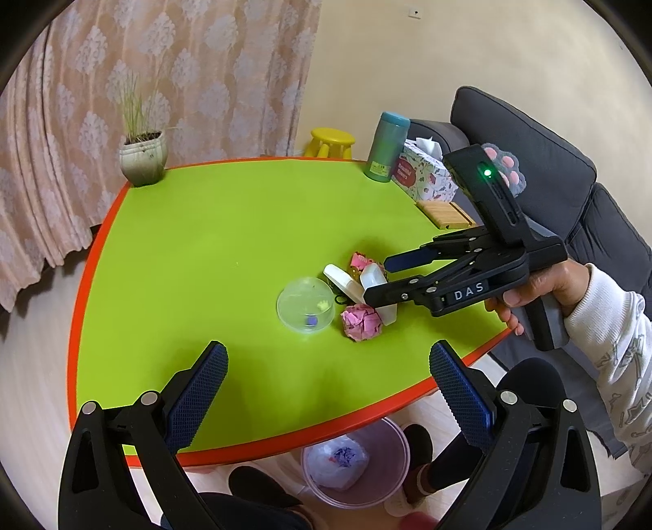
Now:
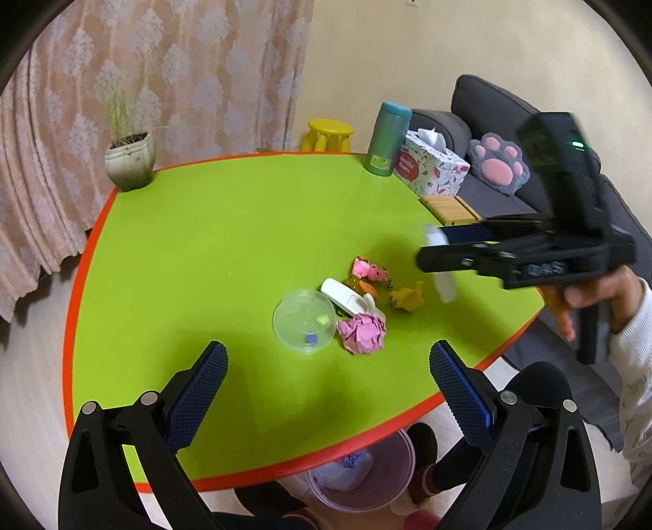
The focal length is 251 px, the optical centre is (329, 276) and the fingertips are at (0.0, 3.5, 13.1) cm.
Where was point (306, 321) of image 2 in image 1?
[307, 307]
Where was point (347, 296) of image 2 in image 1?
[347, 280]
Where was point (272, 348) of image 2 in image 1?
[273, 336]
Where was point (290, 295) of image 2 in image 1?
[292, 284]
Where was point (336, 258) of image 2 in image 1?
[336, 253]
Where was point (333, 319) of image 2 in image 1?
[332, 305]
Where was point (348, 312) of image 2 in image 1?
[347, 294]
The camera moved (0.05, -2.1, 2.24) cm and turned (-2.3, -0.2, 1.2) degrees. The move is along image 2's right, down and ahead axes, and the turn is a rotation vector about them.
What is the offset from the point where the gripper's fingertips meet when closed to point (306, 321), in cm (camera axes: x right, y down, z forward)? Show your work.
Match in image 1: (307, 307)
Lens distortion: small
With the camera's turn undone = (307, 307) rotated by (2.3, 0.2, -1.2) degrees = (309, 297)
Parallax in y = 297 − 321 = -24 px
Pixels from centre = 297 − 276 = 21 px
Depth = (focal length × move down − pixels from centre × move ahead) / parallax = (251 × (-2.1) − 21 × 2.24) / (-24) = (-527.1 − 47.04) / (-24) = -574.14 / (-24) = 23.9 cm
Right of the camera = (x − centre x) × depth / focal length = (306 − 329) × 23.9 / 251 = -2.2 cm
Down from the camera = (y − centre y) × depth / focal length = (321 − 276) × 23.9 / 251 = 4.3 cm
Offset = (right, down, depth) − fingertips = (-2.2, 4.3, 23.9) − (0.0, 3.5, 13.1) = (-2.2, 0.8, 10.8) cm
Between the fingers? no
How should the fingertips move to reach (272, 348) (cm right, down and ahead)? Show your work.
Match in image 1: (273, 336)
Lens distortion: too large to triangulate
Depth ≈ 21.4 cm
Right of the camera ≈ -5.1 cm
Down from the camera ≈ 6.5 cm
Offset = (right, down, depth) − fingertips = (-5.1, 6.5, 21.4) − (0.0, 3.5, 13.1) = (-5.1, 3.0, 8.3) cm
Between the fingers? no
